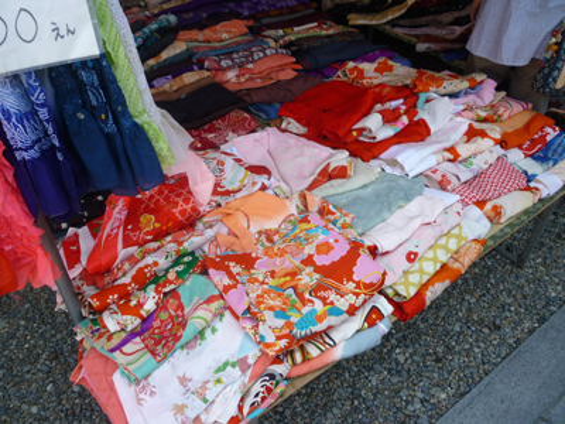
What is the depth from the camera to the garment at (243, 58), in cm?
212.9
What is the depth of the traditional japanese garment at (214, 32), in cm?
238.1
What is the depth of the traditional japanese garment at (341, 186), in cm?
175.6
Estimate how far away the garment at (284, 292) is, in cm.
130.0
